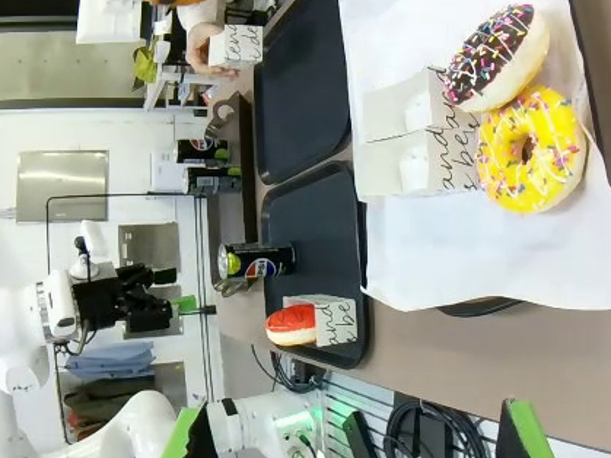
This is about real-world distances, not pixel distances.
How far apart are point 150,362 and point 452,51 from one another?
3.869 metres

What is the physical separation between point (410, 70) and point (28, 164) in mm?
4100

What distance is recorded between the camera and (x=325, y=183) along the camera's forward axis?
629 millimetres

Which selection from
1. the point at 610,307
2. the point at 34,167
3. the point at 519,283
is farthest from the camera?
the point at 34,167

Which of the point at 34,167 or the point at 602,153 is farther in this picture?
the point at 34,167

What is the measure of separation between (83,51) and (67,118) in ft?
2.136

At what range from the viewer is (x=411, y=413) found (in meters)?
0.717

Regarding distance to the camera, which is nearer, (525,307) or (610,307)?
(610,307)

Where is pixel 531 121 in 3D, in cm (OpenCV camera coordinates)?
(14.1, -7.0, 31.2)

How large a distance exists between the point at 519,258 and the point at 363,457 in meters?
0.620

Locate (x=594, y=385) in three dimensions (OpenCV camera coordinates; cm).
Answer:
(19.8, 10.5, 31.7)

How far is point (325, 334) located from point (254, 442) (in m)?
0.488

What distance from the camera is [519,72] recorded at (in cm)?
28.7

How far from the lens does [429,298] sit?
0.420 metres

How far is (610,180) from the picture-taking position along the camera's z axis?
0.302 m

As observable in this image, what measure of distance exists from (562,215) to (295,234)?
0.439m

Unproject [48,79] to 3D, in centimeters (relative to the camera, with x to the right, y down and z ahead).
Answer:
(-216.1, -128.9, 403.0)

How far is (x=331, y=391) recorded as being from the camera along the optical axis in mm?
976

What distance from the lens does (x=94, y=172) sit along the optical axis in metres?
3.951

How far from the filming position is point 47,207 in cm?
381.6

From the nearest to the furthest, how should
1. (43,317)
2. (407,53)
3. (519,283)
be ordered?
(519,283)
(407,53)
(43,317)

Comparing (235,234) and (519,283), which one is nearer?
(519,283)

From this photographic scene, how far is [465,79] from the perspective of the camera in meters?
0.316
